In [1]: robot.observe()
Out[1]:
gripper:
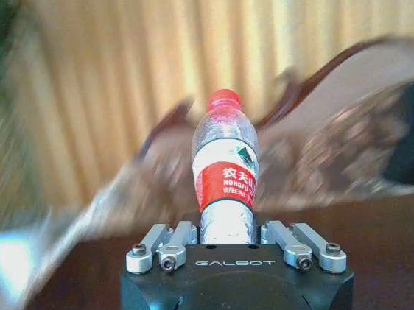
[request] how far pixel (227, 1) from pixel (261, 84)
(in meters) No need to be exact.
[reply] roughly 0.6 metres
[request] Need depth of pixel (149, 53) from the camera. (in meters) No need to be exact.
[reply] roughly 2.0 metres
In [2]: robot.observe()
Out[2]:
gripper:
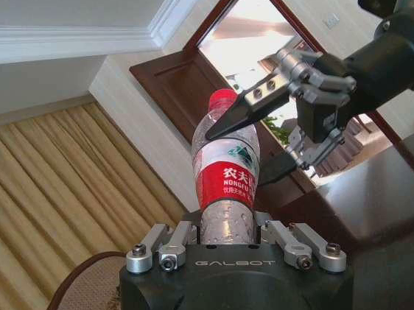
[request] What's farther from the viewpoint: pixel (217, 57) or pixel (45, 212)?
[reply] pixel (217, 57)
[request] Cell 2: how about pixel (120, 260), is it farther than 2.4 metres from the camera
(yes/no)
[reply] no
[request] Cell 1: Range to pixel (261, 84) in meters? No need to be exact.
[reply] roughly 2.1 metres
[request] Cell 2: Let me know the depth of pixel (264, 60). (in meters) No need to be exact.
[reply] roughly 2.6 metres
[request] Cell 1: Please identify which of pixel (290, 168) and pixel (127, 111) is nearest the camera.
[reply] pixel (290, 168)
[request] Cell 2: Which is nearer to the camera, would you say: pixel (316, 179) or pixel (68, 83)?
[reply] pixel (68, 83)
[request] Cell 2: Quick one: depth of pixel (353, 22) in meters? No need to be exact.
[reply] roughly 2.1 metres
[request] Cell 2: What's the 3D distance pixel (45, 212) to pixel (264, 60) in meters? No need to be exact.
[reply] roughly 2.2 metres
